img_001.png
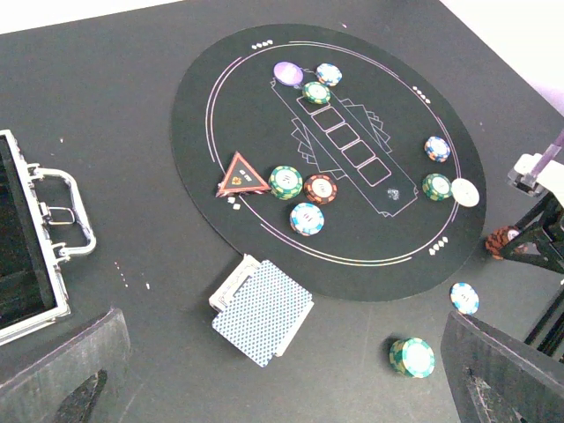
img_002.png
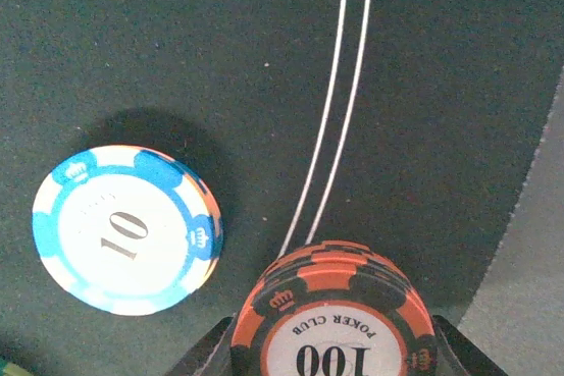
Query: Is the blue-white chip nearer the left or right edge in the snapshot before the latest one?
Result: right
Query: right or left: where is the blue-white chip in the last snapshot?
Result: left
